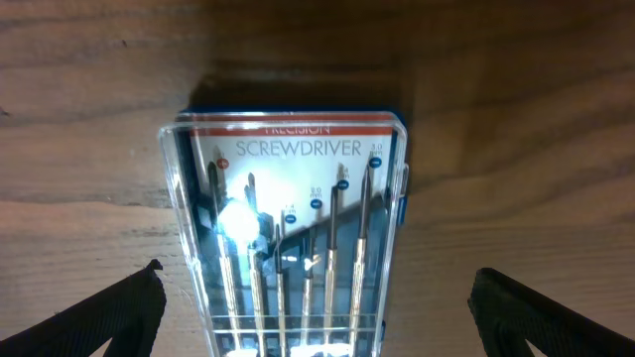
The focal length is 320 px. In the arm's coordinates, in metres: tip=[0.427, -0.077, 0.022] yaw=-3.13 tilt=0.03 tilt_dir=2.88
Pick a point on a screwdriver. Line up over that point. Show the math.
Screwdriver: pixel (360, 249)
Where the gripper would land: (312, 239)
Offset right in the image: about 0.018 m
Offset up in the image: about -0.003 m
Image right, in the arm's axes = (cos(yaw), sin(yaw)) = (cos(-3.13), sin(-3.13)) = (-1.000, -0.012)
Image up, in the arm's axes = (-sin(yaw), cos(yaw)) = (0.012, -1.000)
Move = offset right * image right + offset up * image up = 0.018 * (-1.000, -0.012) + (-0.003) * (0.012, -1.000) = (-0.018, 0.003) m
New position = tip + move = (0.427, -0.077) + (-0.018, 0.003) = (0.409, -0.074) m
Length of the move = sqrt((-0.018)^2 + 0.003^2) = 0.018 m
Lined up to begin with (within 0.02 m)? 0.018 < 0.02, so yes
